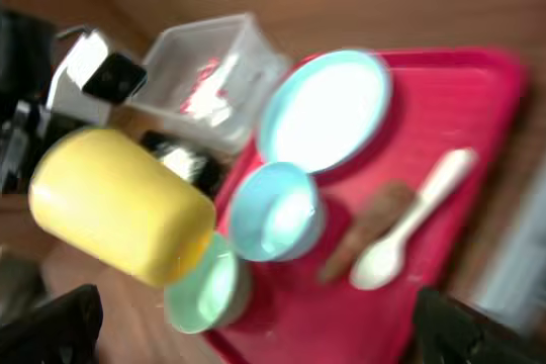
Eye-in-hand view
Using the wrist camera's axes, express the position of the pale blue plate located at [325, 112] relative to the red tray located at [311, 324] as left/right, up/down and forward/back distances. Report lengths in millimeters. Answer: Right: 34 mm / up: 231 mm / forward: 104 mm
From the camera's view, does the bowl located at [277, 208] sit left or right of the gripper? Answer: Right
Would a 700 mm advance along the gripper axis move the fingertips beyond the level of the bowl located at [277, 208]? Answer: Yes
